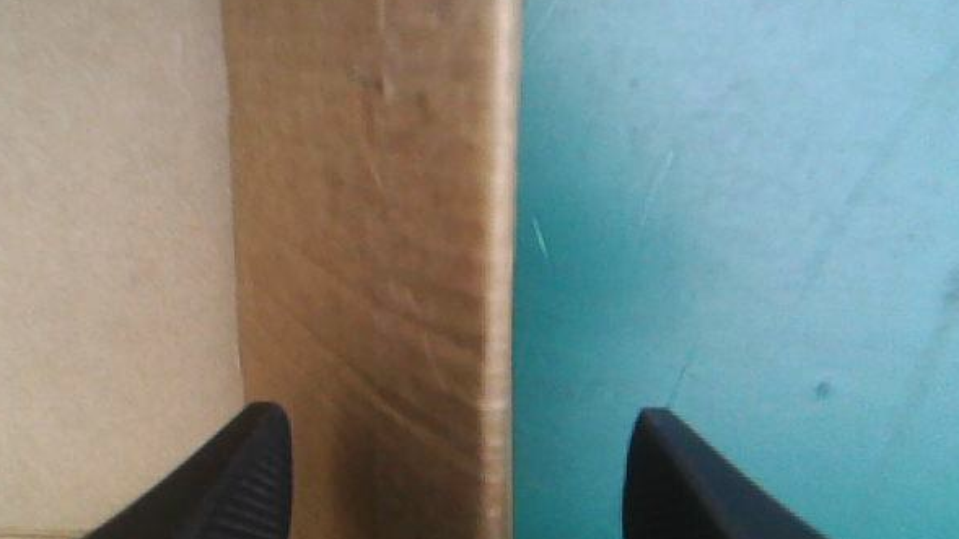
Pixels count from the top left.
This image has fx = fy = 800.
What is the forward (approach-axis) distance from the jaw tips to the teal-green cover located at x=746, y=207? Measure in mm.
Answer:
76 mm more.
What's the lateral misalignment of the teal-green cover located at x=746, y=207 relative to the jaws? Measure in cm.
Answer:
I'd say 6.7 cm to the right.
